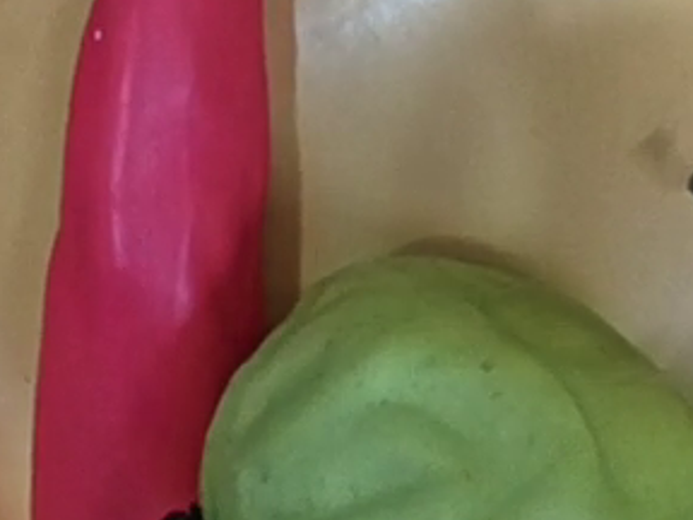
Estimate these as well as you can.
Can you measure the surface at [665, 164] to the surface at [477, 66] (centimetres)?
3.4 centimetres
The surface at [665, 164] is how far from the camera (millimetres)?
124 millimetres
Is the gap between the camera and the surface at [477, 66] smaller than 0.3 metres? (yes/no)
yes
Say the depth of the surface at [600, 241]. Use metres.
0.129 metres
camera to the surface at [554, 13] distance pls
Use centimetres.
12.2 centimetres
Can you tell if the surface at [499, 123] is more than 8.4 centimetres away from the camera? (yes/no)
yes
